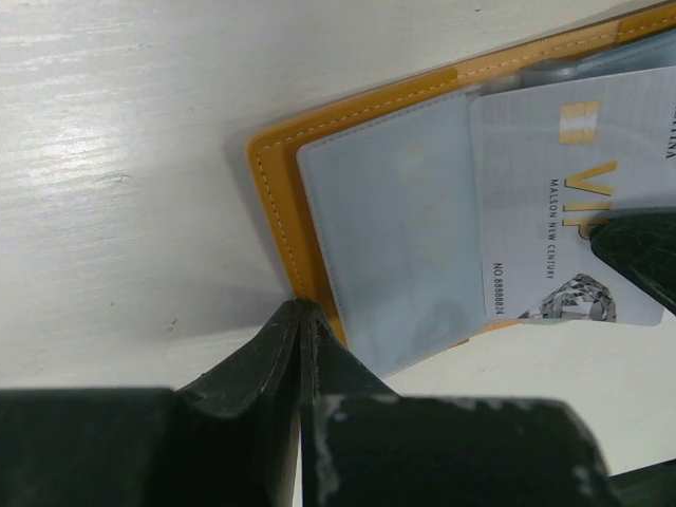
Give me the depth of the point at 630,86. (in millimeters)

117 mm

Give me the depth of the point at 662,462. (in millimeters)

296 mm

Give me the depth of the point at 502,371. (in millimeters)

198 mm

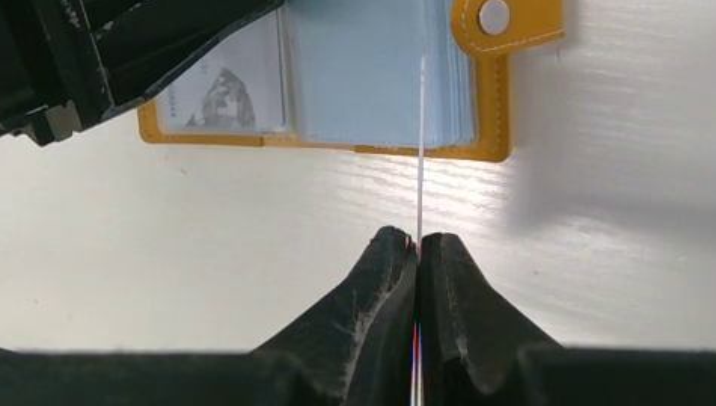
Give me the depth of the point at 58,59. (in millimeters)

158 mm

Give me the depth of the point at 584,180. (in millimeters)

201 mm

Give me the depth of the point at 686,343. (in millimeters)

201 mm

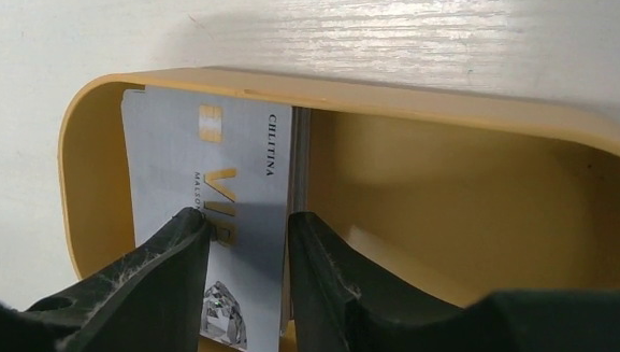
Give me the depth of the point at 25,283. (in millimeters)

273 mm

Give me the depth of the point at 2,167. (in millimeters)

254 mm

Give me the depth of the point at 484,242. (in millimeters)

147 mm

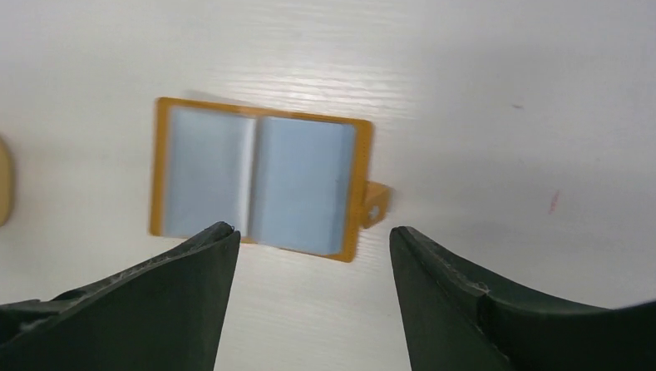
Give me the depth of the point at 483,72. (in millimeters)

235 mm

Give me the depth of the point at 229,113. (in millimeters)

258 mm

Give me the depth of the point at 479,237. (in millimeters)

249 mm

